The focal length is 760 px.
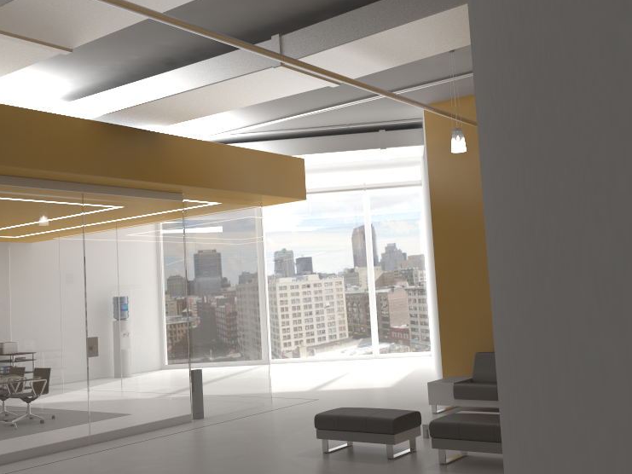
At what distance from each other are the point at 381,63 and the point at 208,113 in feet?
8.74

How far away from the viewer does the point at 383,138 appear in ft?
42.0

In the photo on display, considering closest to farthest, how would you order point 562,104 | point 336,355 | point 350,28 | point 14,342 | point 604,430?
point 604,430 → point 562,104 → point 350,28 → point 14,342 → point 336,355

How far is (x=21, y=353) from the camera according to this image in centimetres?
884

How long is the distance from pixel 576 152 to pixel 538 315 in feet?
2.36

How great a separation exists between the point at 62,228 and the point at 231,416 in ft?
12.2

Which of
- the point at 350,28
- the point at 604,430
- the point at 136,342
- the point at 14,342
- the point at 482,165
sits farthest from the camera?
the point at 136,342

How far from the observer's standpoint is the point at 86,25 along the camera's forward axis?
21.4ft

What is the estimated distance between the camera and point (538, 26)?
1796 millimetres

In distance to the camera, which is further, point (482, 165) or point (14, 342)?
point (14, 342)

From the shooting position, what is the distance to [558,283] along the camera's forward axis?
1.78 metres

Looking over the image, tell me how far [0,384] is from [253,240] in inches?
185

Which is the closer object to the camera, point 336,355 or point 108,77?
point 108,77

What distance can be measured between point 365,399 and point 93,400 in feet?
14.4

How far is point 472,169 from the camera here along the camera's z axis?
1107cm

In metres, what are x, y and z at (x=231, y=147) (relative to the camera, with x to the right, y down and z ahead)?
(-1.26, -1.33, 11.27)

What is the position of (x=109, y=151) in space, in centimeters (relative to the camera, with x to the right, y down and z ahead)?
(-258, -107, 948)

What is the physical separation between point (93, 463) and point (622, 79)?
26.8 ft

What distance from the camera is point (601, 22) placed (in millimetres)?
1243

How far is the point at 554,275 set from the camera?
71.4 inches

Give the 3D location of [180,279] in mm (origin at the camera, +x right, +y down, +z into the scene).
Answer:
(-1947, 606, 10897)

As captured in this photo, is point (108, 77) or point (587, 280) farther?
point (108, 77)

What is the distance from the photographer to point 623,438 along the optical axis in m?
1.29
